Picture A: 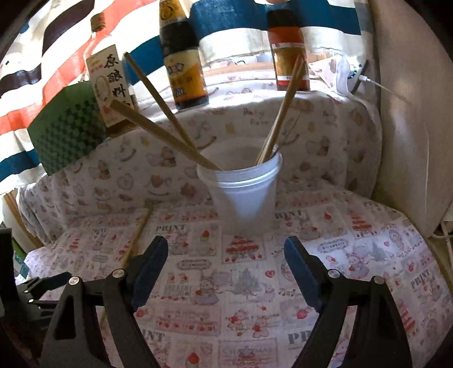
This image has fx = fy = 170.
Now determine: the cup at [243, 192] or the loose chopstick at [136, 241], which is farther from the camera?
the loose chopstick
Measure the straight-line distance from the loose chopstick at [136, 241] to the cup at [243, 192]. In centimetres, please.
~19.4 cm
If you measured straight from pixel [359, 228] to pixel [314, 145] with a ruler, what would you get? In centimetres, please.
~15.3 cm
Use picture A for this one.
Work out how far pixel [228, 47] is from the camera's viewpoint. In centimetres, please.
~17.1 cm
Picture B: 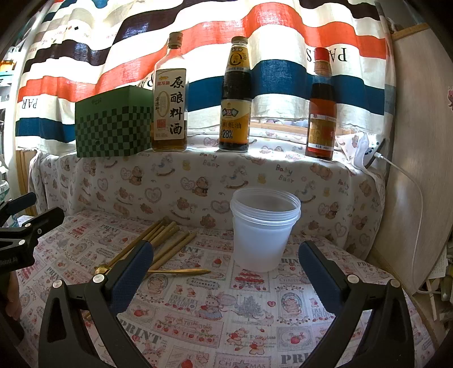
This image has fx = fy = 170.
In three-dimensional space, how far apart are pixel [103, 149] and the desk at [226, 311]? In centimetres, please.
~34.9 cm
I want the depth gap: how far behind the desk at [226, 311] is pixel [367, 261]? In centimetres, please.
~11.5 cm
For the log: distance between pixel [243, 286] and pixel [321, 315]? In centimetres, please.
~11.3 cm
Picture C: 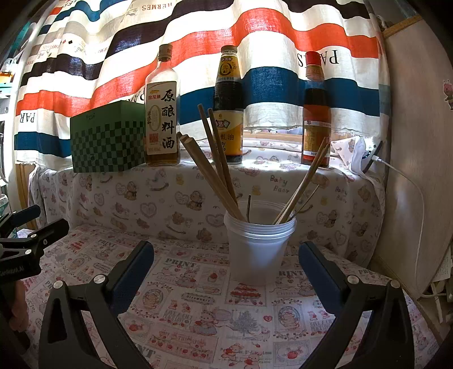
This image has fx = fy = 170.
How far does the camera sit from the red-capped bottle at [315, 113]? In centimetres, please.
~28.3 cm
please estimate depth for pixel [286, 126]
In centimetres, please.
~26.6 cm
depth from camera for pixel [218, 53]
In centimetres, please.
~27.5 cm
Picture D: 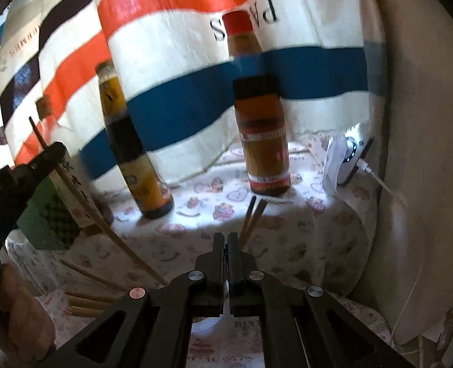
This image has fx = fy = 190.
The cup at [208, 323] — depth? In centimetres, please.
~16.5 cm
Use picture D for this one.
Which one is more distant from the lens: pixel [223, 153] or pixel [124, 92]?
pixel [223, 153]
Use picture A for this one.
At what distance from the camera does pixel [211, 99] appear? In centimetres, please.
~27.7 cm
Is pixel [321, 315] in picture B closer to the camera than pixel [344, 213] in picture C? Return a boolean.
true
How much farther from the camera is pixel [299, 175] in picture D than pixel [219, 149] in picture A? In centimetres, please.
6.0 cm
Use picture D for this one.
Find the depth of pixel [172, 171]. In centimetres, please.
~20.1 cm
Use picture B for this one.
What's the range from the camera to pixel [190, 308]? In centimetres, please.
~16.5 cm
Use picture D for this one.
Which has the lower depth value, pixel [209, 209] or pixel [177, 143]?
pixel [177, 143]
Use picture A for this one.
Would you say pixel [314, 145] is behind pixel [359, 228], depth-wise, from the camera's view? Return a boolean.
true
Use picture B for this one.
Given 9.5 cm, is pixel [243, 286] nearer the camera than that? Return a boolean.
false
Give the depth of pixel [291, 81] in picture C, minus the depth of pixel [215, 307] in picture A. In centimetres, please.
9.2 cm
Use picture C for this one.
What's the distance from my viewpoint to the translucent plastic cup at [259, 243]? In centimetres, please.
~19.1 cm
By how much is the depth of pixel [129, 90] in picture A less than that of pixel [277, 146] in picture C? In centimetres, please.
16.9 cm
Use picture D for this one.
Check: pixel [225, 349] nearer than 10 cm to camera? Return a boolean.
false
